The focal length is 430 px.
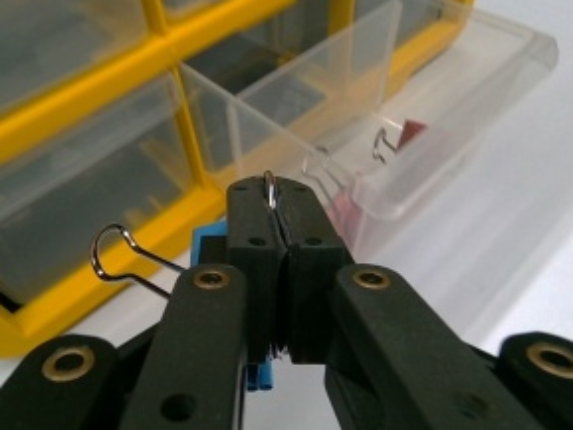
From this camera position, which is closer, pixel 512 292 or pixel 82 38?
pixel 82 38

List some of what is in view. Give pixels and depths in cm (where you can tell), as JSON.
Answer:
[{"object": "clear plastic drawer", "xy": [431, 96]}, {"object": "blue binder clip", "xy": [211, 244], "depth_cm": 10.0}]

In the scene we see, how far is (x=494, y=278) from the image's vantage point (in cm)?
23.4

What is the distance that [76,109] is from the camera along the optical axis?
157 millimetres

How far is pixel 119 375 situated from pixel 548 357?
6.2 cm

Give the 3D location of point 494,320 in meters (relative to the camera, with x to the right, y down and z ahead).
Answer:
(0.100, 0.051, 0.220)

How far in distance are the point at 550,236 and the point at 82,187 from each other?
0.244m

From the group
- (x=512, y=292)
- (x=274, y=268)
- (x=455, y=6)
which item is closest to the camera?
(x=274, y=268)

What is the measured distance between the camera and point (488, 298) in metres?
0.227

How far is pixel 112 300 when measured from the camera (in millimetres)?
229

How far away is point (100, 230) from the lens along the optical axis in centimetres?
20.8

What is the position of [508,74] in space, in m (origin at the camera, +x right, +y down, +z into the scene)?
(0.086, -0.055, 0.179)

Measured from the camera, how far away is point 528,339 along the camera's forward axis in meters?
0.067

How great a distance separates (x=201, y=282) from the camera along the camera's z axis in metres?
0.075

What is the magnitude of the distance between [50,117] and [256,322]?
0.119m

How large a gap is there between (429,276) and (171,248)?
0.139m

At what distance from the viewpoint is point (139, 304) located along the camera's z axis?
0.227 metres

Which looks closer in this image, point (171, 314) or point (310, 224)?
point (171, 314)
